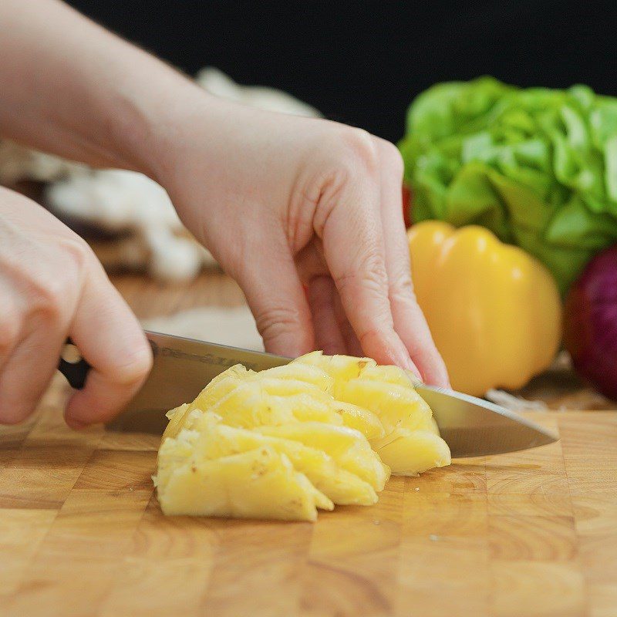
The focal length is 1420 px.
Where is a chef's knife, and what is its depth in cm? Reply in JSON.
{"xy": [213, 359], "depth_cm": 59.6}
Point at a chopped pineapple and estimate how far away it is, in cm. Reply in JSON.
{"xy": [296, 439], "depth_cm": 53.3}
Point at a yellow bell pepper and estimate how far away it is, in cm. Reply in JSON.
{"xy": [485, 305], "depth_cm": 73.2}
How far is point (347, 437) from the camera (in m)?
0.534
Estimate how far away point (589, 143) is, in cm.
74.4
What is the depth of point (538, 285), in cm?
74.0
